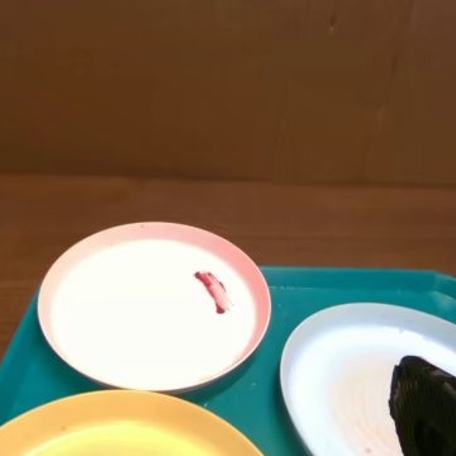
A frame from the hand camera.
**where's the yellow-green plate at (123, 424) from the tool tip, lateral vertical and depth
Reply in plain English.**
The gripper-frame move from the fingertips to the yellow-green plate at (123, 424) is 4.3 cm to the left, 14.9 cm down and 10.4 cm forward.

